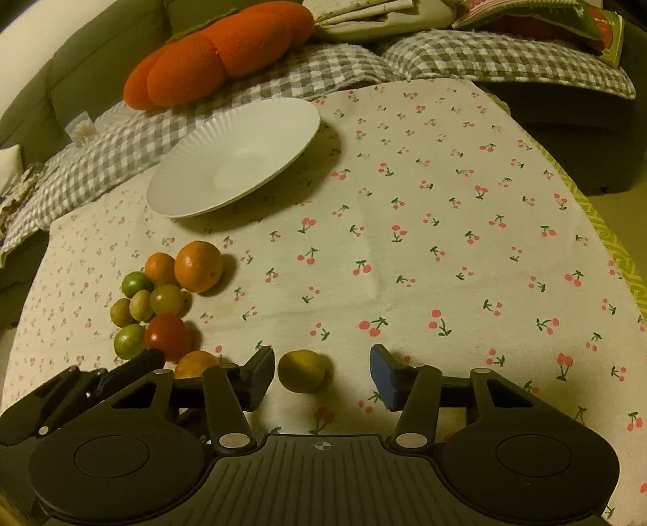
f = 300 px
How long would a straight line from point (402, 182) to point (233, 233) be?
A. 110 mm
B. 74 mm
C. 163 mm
C
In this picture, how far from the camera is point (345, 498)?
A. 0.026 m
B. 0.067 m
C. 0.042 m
C
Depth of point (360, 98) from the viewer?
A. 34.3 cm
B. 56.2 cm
A
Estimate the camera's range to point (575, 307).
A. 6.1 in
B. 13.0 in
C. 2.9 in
A
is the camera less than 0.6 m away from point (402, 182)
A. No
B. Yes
B
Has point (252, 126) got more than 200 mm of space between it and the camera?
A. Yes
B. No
A
